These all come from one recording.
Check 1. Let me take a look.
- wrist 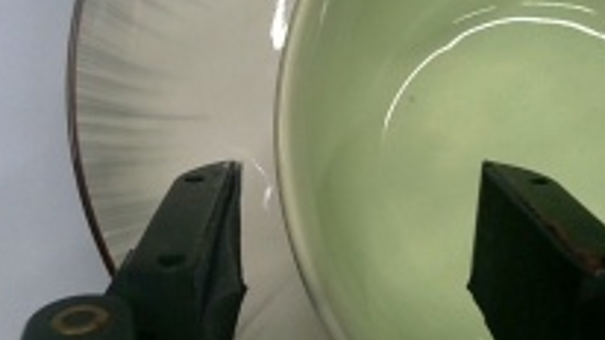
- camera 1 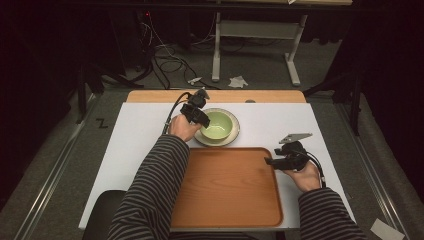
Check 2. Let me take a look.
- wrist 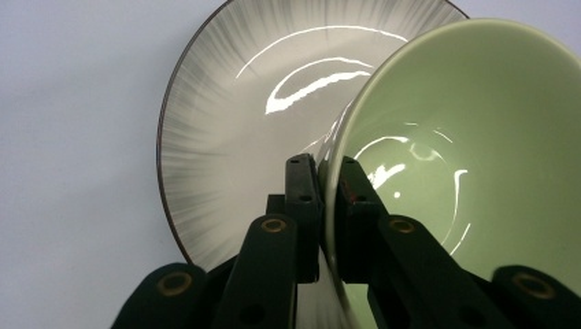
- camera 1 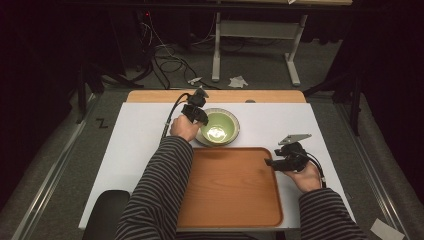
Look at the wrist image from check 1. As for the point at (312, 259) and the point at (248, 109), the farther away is the point at (248, 109).
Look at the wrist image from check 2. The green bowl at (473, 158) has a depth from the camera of 0.161 m.
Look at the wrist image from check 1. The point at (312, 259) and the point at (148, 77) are 0.076 m apart.
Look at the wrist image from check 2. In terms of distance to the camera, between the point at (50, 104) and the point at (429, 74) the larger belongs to the point at (50, 104).
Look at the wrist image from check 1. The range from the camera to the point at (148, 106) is 0.148 m.
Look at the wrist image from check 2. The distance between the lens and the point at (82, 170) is 0.144 m.
